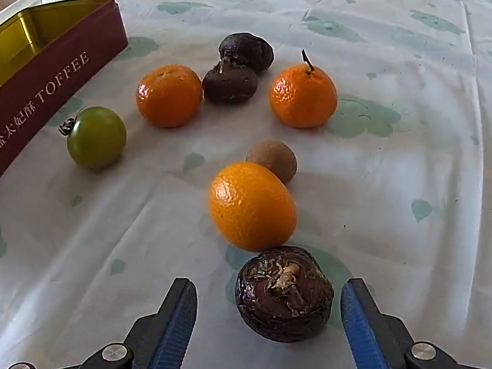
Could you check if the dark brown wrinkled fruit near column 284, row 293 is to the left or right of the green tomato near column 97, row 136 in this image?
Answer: Right.
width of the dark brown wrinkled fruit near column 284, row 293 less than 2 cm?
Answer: No.
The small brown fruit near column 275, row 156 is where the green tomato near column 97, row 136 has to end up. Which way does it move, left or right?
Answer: Right.
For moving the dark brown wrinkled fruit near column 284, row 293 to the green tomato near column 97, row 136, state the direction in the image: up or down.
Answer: Up.
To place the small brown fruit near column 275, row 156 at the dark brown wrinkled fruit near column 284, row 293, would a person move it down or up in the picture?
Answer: Down.
